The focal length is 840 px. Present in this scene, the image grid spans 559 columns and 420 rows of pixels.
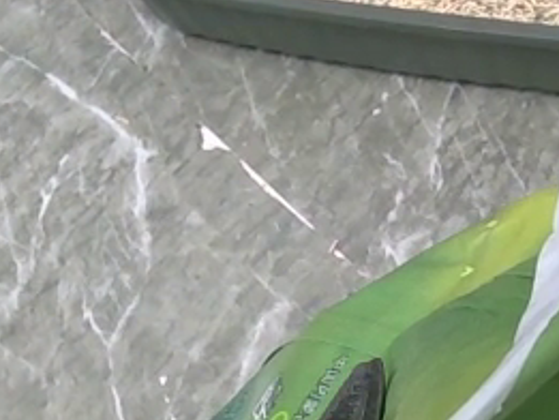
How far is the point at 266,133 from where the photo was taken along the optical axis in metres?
0.461

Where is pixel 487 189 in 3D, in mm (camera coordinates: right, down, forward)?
(101, -10, 402)

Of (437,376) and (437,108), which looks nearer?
(437,376)

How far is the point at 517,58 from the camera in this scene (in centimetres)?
39.3

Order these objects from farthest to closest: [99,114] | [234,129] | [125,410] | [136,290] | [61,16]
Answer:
1. [61,16]
2. [99,114]
3. [234,129]
4. [136,290]
5. [125,410]

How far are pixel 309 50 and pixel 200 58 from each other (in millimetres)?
72

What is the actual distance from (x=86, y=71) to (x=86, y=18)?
0.044m

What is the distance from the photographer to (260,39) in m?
0.475

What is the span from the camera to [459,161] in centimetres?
41.5

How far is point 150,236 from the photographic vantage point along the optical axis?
44.8 cm

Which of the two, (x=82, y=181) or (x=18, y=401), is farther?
(x=82, y=181)

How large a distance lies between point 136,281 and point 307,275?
8.9 cm

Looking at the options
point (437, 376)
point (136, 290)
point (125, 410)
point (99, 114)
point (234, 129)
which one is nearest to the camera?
point (437, 376)

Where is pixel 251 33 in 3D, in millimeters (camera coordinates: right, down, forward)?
(-13, -95, 474)

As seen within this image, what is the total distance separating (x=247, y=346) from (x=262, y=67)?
169 millimetres

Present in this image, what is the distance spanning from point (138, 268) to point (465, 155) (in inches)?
6.87

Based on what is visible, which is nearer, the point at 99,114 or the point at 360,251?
the point at 360,251

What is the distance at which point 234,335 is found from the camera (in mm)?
403

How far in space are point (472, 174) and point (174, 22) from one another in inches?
7.69

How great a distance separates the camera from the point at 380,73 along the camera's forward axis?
46.0 centimetres

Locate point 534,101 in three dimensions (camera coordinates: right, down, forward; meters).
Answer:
(0.130, -0.056, 0.419)

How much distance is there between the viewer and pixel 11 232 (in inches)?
18.80

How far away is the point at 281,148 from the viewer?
0.452m
